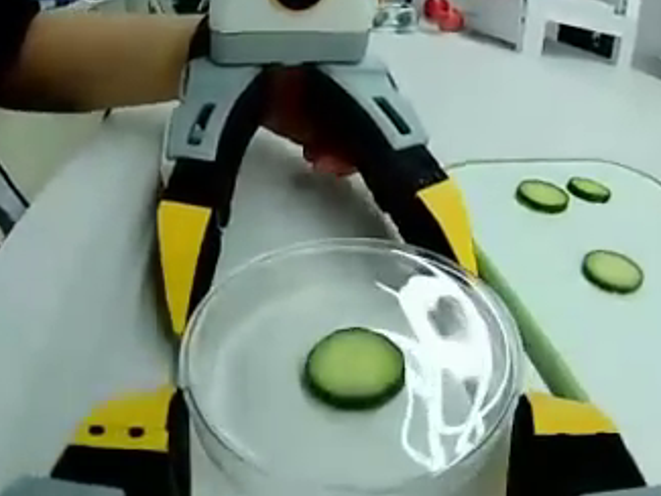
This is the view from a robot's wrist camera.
<question>Which object has the greater depth, pixel (361, 279) or pixel (373, 486)?
A: pixel (373, 486)
B: pixel (361, 279)</question>
<answer>B</answer>
<question>Range to pixel (493, 462)?
A: 0.181 m
B: 0.109 m</question>
<answer>B</answer>
<question>I want to know how far the white table located at (76, 291) is from the camera.
A: 0.095 m
B: 0.166 m</question>
<answer>B</answer>
<question>So how far away from us is pixel (481, 94) in this picture?
A: 0.771 m
B: 0.459 m</question>
<answer>B</answer>
<question>distance from camera to pixel (511, 118)?
A: 0.384 m
B: 0.714 m</question>
<answer>A</answer>
